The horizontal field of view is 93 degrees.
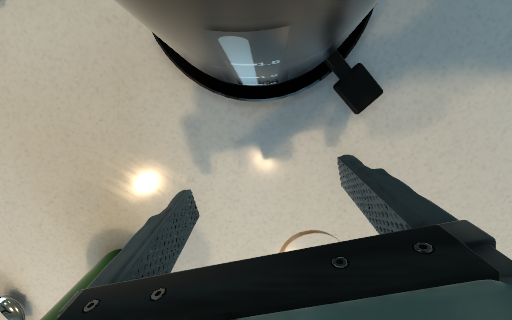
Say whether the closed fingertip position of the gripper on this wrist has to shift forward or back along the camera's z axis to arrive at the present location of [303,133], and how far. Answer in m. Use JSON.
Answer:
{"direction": "forward", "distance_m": 0.048}

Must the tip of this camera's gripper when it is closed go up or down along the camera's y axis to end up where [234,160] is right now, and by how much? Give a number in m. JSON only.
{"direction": "up", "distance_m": 0.020}

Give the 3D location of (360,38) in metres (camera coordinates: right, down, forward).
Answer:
(0.089, -0.103, 0.208)

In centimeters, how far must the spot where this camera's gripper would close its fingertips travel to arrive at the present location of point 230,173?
7.0

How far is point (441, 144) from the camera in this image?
0.230 meters

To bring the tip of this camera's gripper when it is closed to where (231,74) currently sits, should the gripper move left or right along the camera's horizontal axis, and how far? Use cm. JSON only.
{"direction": "left", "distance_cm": 2.1}

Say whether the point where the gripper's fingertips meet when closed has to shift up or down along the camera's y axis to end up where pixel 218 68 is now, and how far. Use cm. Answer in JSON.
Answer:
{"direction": "up", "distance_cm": 6.8}

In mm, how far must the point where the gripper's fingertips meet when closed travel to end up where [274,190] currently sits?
67

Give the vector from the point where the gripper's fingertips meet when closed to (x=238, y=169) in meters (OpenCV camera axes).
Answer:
(-0.025, -0.011, 0.060)

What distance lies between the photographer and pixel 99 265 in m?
0.247

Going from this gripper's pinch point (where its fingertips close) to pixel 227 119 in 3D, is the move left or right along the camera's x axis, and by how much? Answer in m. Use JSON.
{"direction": "left", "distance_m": 0.034}

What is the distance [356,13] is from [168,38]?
67 millimetres

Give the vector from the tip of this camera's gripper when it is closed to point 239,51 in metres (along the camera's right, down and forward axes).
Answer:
(-0.013, -0.058, -0.102)

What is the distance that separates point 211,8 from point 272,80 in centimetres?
10.4

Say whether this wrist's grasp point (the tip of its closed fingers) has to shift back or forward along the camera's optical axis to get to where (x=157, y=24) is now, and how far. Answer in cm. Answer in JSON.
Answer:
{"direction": "back", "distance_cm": 11.0}

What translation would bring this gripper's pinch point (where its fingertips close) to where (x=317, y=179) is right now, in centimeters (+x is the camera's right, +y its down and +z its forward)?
(5.5, -0.1, 6.0)

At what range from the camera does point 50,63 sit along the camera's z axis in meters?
0.222

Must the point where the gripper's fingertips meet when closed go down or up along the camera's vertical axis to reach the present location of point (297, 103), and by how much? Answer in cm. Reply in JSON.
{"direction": "up", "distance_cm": 7.3}

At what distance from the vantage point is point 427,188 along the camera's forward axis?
0.243m
